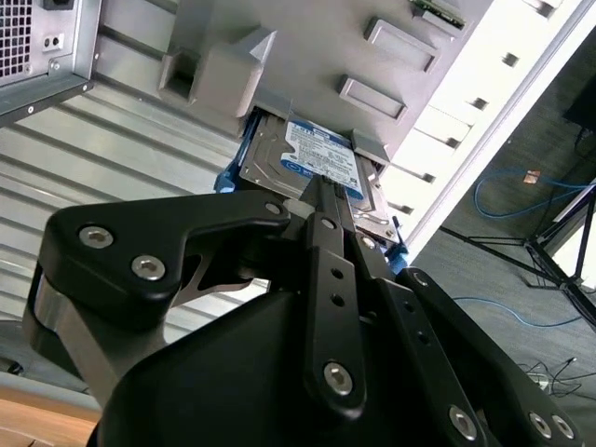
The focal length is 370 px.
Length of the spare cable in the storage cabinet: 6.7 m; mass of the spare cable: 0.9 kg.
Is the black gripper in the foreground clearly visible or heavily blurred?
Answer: The black gripper is clearly visible and is not heavily blurred.
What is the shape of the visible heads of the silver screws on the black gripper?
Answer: Round
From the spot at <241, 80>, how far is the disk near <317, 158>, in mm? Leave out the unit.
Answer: 92
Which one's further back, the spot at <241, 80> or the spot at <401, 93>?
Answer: spot at <401, 93>
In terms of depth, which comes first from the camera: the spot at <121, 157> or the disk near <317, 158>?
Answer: disk near <317, 158>
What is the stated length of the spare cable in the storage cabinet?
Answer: 6.7 m
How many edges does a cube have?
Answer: Twelve edges
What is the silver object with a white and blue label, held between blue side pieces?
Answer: A hard disk drive
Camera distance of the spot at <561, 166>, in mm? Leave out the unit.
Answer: 1218
